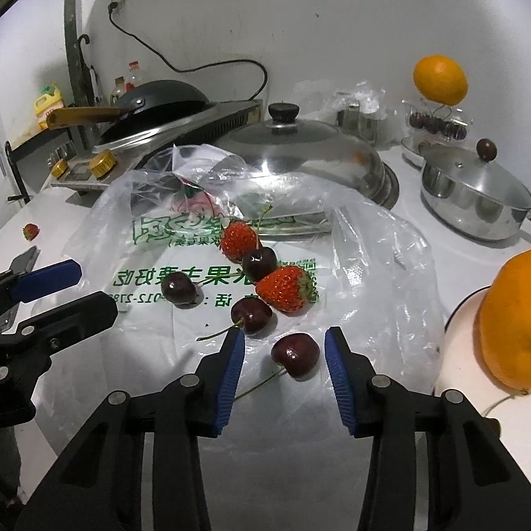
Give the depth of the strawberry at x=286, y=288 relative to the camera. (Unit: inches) The camera sees the strawberry at x=286, y=288 at a depth of 6.5 in.
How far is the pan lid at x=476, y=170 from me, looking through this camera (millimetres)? In this image, the depth of the pan lid at x=476, y=170 is roughly 211 mm.
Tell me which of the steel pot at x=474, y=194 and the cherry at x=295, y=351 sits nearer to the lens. Comparing the steel pot at x=474, y=194 and the cherry at x=295, y=351, the smaller distance from the camera belongs to the cherry.
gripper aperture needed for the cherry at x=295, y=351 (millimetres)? To grasp the cherry at x=295, y=351, the gripper must open about 26 mm.
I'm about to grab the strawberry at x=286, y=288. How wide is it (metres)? The estimated width of the strawberry at x=286, y=288 is 0.034 m.
